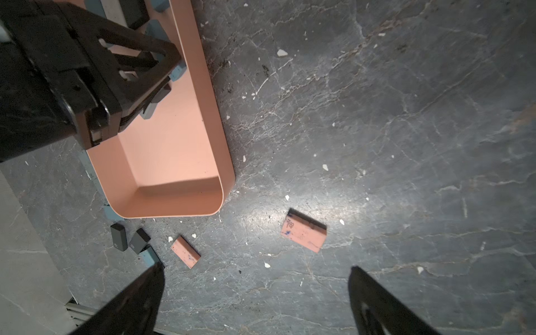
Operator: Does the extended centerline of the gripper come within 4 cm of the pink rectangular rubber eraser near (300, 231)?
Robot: nope
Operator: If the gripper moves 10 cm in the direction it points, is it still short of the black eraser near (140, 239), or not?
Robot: yep
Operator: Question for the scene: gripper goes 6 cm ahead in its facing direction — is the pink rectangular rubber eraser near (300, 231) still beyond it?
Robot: yep
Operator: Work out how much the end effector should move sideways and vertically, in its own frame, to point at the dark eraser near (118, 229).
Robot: left by 24.9 cm, down by 15.1 cm
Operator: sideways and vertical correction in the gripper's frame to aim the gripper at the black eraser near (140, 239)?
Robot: left by 19.9 cm, down by 15.2 cm
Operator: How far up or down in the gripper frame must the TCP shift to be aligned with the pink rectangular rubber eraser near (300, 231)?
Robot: down by 6.2 cm
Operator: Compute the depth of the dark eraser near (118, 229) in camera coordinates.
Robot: 33.1 cm
